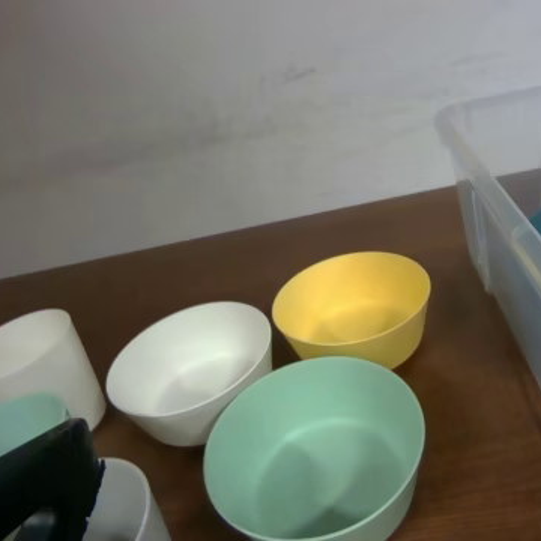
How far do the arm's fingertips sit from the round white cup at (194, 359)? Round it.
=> 32 cm
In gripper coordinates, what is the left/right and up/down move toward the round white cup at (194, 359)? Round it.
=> left: 11 cm, down: 16 cm
